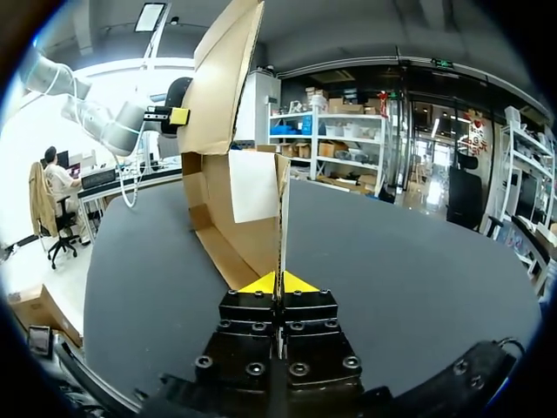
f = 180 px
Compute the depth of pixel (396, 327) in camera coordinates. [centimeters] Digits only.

12.0

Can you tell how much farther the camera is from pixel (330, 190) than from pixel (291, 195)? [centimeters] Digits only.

8.2

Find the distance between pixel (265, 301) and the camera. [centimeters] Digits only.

7.9

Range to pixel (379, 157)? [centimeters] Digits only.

231.6

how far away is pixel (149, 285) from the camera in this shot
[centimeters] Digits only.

16.1

